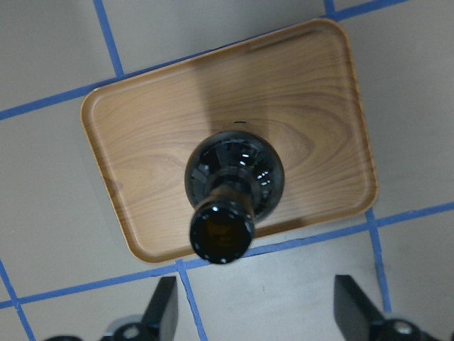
(1) what correction lines the end effector up with the tray at (299, 106)? horizontal and vertical
(Unit: centimetres) Digits only. Use signs: + is right and up.
Solution: (6.6, 10.8)
(2) remaining end effector advance to the tray at (299, 106) in centimetres? Digits only.
Solution: 22.1
